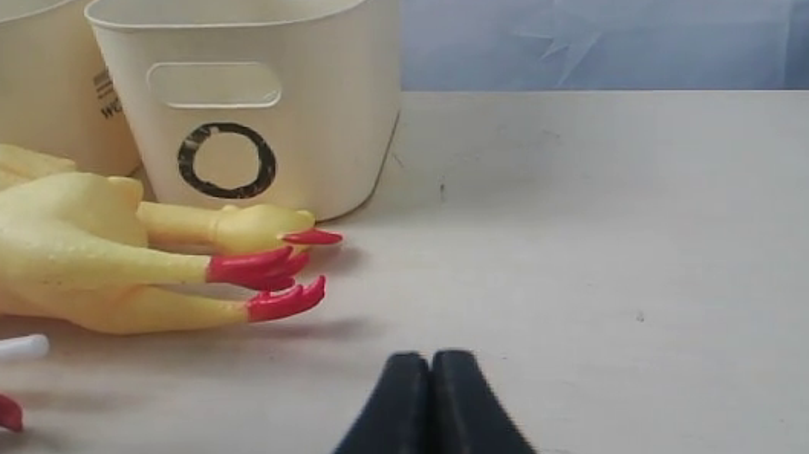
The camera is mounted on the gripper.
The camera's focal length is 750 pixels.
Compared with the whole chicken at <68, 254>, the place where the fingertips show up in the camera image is lower.
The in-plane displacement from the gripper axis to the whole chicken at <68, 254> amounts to 17.6 cm to the left and 8.3 cm down.
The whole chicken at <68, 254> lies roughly 31.3 cm from the fingertips.
